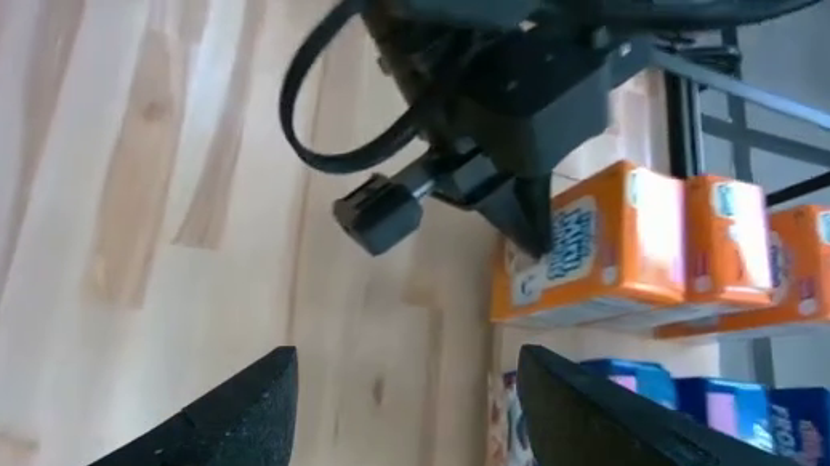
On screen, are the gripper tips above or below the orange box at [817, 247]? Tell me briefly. The gripper tips appear below the orange box at [817, 247] in the shot.
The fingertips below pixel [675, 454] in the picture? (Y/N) N.
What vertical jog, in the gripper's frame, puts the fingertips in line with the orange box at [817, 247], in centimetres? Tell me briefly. Move the gripper 3 centimetres down.
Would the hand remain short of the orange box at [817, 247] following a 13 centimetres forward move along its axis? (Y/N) Y
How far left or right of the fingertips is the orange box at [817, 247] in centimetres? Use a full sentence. Measured sideways from the fingers, the position of the orange box at [817, 247] is 25 centimetres right.
